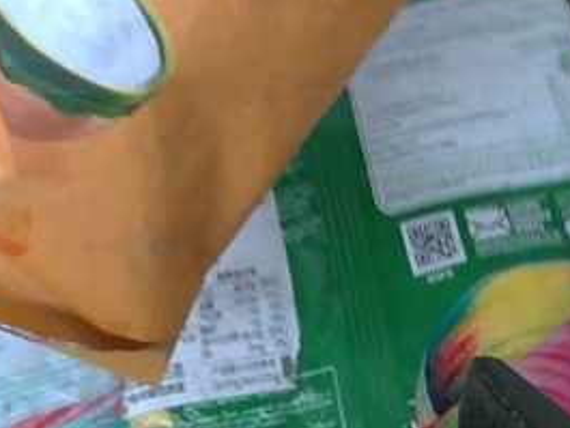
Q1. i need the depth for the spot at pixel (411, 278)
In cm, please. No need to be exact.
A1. It's about 19 cm away.

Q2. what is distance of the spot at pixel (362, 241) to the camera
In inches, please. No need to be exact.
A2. Looks like 8 in.

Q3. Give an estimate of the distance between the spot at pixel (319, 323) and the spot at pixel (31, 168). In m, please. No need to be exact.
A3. roughly 0.09 m

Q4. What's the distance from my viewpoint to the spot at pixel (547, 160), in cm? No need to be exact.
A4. Roughly 19 cm from the viewpoint.

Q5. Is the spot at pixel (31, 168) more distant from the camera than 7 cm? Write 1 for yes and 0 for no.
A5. 1

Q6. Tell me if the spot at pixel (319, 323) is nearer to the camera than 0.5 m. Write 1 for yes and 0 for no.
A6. 1

